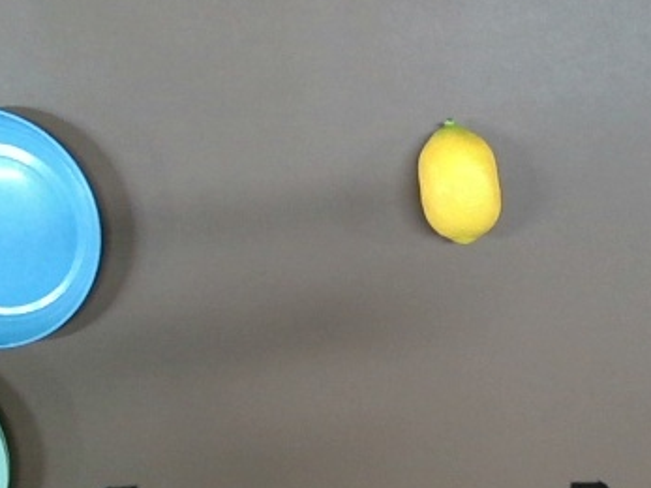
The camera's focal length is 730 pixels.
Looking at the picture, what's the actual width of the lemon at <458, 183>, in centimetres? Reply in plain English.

The lemon at <458, 183> measures 6.2 centimetres across.

